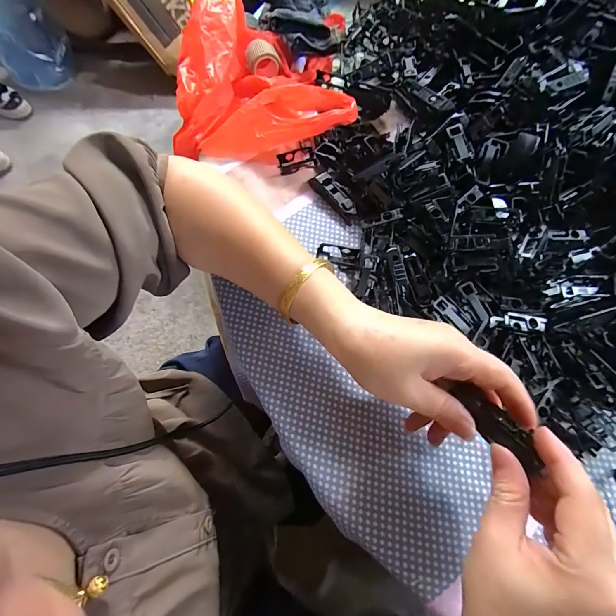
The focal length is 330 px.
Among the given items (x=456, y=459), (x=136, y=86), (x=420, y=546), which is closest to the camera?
(x=420, y=546)

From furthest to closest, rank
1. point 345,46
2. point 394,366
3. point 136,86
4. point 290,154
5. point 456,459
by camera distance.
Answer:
point 136,86 > point 345,46 > point 290,154 > point 456,459 > point 394,366

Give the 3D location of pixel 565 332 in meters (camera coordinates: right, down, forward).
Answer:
(0.206, 0.020, 0.254)

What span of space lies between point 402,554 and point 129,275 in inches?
10.87

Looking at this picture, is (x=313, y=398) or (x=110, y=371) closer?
(x=110, y=371)

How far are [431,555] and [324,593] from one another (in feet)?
1.171

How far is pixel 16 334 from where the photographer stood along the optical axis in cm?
16.3

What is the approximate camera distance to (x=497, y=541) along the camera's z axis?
165 mm

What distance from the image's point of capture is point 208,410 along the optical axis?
487 mm

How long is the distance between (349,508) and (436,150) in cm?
32.2

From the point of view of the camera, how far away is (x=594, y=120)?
29.8 cm

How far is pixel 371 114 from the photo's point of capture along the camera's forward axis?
0.386 metres

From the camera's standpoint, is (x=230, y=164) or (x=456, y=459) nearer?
(x=456, y=459)

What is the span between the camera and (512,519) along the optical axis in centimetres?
16.9

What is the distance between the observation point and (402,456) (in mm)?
245

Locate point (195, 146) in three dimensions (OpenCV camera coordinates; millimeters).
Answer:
(-118, -171, 365)

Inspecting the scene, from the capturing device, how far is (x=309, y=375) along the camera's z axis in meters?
0.270

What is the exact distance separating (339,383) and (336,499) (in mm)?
84

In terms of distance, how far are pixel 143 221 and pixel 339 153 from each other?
0.207 meters

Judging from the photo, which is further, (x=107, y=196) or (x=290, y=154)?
(x=290, y=154)

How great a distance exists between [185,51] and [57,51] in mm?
1824

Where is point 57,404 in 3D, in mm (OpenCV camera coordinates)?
(-153, 60, 208)

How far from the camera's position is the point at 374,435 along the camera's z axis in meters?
0.251
